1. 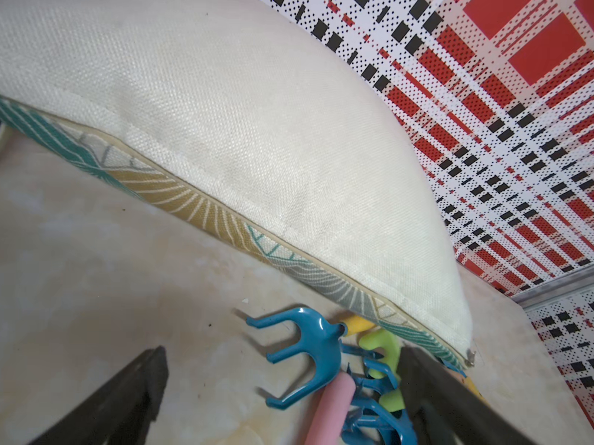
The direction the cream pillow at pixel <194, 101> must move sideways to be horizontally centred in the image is right.
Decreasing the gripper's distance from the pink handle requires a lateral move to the right.
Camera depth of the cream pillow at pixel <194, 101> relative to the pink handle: closer.
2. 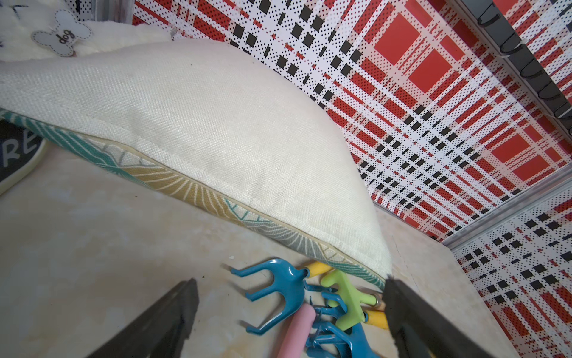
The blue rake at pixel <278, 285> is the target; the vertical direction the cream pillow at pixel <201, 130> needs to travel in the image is down.
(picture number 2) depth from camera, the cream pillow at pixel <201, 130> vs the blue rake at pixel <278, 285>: closer
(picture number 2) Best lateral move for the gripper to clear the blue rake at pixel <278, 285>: right.
